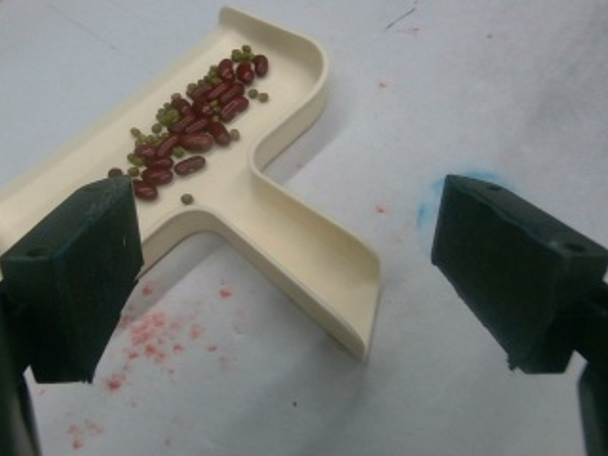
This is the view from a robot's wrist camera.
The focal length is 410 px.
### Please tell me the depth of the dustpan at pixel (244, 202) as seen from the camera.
17.8 centimeters

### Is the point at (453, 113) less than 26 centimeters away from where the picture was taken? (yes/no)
yes

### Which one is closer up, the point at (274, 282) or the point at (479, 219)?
the point at (479, 219)

